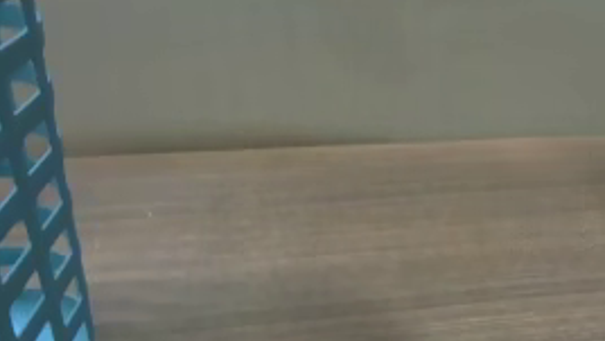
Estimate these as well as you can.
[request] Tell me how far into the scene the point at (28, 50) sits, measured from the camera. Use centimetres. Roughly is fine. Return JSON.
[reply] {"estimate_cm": 30}
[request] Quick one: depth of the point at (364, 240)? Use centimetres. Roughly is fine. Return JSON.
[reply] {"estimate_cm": 49}
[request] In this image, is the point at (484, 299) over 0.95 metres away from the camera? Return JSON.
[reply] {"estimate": false}
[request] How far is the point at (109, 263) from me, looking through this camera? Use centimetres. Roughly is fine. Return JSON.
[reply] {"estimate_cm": 50}
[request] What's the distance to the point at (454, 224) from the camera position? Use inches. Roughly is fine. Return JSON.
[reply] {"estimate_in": 19}
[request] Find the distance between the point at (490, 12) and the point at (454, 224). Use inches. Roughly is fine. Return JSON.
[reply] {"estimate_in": 7}
